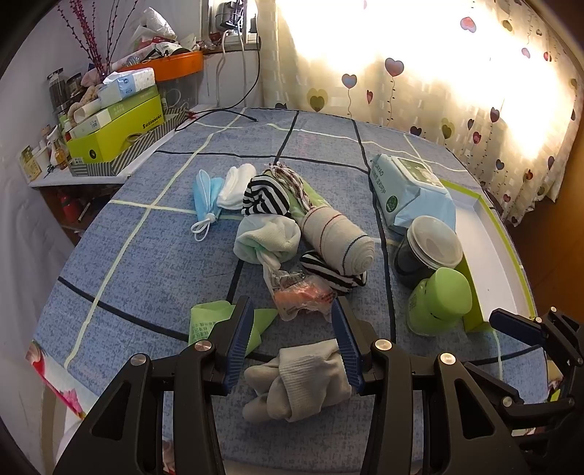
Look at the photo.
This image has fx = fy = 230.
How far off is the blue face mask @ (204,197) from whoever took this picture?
10.1 inches.
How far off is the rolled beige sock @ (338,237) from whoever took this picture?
7.8 inches.
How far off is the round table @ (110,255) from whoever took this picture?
8.7 inches.
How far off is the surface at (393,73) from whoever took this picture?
19.6 inches.
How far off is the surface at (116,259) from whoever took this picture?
8.7 inches.
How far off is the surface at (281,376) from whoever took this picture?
5.1 inches.
